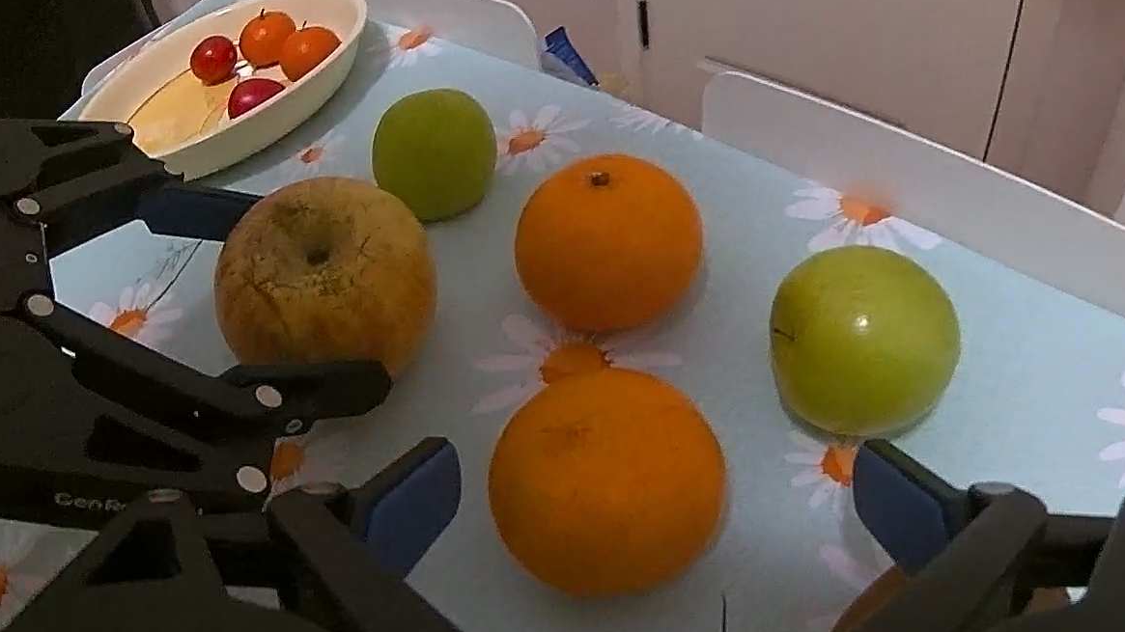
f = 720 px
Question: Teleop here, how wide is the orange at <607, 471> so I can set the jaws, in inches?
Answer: My estimate is 2.2 in.

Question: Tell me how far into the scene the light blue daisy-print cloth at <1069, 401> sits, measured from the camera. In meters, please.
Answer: About 0.203 m from the camera.

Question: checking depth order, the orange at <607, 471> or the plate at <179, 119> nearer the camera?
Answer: The orange, I think.

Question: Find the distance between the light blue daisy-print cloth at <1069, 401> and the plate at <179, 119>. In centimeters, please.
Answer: Close to 47.7 cm.

